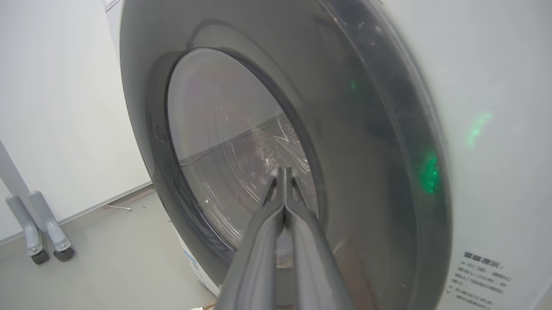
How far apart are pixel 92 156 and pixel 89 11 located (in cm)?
54.9

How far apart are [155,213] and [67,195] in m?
0.35

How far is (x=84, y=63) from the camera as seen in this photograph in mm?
778

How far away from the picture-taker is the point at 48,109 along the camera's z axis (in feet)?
2.53

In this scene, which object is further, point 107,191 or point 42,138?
point 107,191

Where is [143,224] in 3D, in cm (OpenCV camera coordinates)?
(-57.8, 22.8, 91.1)

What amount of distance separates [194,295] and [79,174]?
742mm

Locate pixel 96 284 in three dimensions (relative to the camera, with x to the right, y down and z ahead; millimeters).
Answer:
(-569, 356, 644)

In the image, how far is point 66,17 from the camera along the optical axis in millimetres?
699

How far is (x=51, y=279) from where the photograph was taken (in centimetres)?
67.1

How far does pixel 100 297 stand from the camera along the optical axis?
23.60 inches

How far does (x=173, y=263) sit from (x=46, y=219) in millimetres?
564

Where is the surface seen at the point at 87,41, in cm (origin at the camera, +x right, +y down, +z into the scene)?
(-70.4, -48.8, 75.3)

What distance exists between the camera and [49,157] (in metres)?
0.79

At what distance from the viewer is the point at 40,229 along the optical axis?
78.1cm

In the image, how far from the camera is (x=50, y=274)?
0.69m

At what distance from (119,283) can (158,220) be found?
0.31 metres

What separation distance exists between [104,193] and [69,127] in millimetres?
311

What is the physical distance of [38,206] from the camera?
767mm
